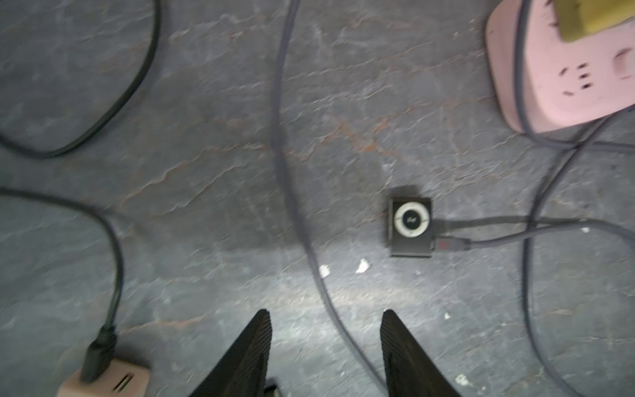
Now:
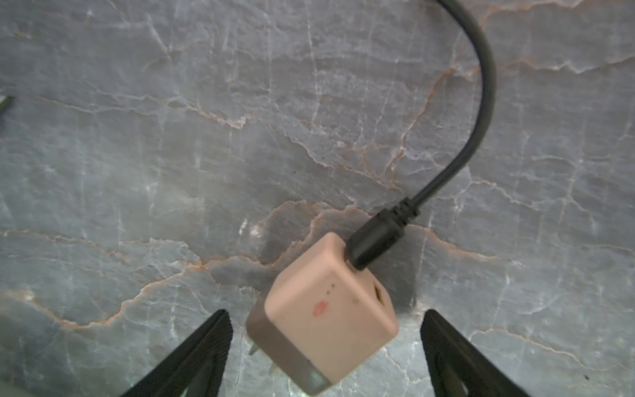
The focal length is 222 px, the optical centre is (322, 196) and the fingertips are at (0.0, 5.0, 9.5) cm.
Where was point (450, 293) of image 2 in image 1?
[193, 347]
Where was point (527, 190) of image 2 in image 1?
[197, 272]
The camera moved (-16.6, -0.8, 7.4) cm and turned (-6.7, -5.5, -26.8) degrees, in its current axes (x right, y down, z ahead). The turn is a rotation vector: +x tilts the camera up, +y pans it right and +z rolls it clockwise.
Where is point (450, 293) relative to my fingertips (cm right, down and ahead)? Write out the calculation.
In image 1: (193, 347)
Lens distortion: small
With the camera's turn undone = (193, 347) rotated by (6.7, 5.5, 26.8) degrees = (183, 245)
Shift in x = 183 - 450 = -267 px
Pixels from centre = 183 - 322 = -139 px
Depth = (focal length * move right - pixels from centre * move ahead) / shift = (222 * (-16.6) - (-139) * 7.4) / (-267) = (-3685.2 - (-1028.6)) / (-267) = -2656.6 / (-267) = 9.9 cm
Right of the camera: about 5.7 cm
Down from the camera: about 4.1 cm
Offset = (right, down, depth) - fingertips = (5.7, 4.1, 9.9) - (0.0, 5.0, 9.5) = (5.7, -0.9, 0.4) cm
Between the fingers? no
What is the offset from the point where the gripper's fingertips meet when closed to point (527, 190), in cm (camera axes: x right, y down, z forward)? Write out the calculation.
In image 1: (197, 272)
Lens distortion: small
With the camera's turn undone = (197, 272) rotated by (6.7, 5.5, 26.8) degrees = (212, 187)
Shift in x = 212 - 527 = -315 px
Pixels from centre = 212 - 322 = -110 px
Depth = (focal length * move right - pixels from centre * move ahead) / shift = (222 * (-16.6) - (-110) * 7.4) / (-315) = (-3685.2 - (-814)) / (-315) = -2871.2 / (-315) = 9.1 cm
Right of the camera = (x - centre x) * depth / focal length = (527 - 322) * 9.1 / 222 = 8.4 cm
Down from the camera = (y - centre y) * depth / focal length = (190 - 196) * 9.1 / 222 = -0.2 cm
Offset = (right, down, depth) - fingertips = (8.4, -0.2, 9.1) - (0.0, 5.0, 9.5) = (8.4, -5.2, -0.4) cm
Between the fingers? no
